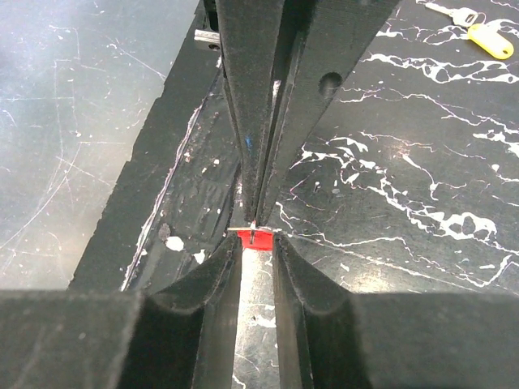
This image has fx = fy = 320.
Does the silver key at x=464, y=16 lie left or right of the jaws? right
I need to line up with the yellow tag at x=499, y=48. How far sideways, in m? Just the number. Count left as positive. -0.241
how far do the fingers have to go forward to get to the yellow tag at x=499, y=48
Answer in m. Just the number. 0.237
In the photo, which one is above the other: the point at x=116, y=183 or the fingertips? the point at x=116, y=183
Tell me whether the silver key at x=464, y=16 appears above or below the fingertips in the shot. above
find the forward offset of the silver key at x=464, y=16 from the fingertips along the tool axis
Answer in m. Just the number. 0.283
